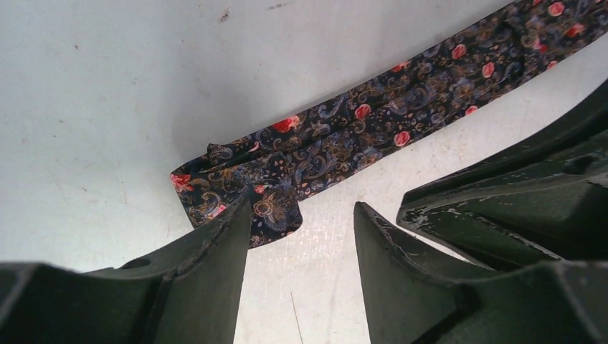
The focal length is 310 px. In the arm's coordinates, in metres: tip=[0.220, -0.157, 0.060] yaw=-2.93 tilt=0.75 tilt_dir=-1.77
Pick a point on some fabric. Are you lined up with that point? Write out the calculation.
Fabric: at (284, 163)
Spot straight below the gripper: (290, 200)
Offset right in the image ≈ -0.001 m
Offset up in the image ≈ 0.019 m
Image right, in the arm's axes = (cos(yaw), sin(yaw)) = (cos(-2.93), sin(-2.93)) = (-0.978, -0.210)
Image up, in the arm's axes = (-sin(yaw), cos(yaw)) = (0.210, -0.978)
Move = offset right × image right + offset up × image up = -0.001 × (-0.978, -0.210) + 0.019 × (0.210, -0.978) = (0.005, -0.018) m
Goal = tip + move = (0.220, -0.157) + (0.005, -0.018) = (0.225, -0.175) m
Length of the move = √(0.005² + (-0.018)²) = 0.019 m
Lined up (within 0.02 m)? 0.019 < 0.02, so yes
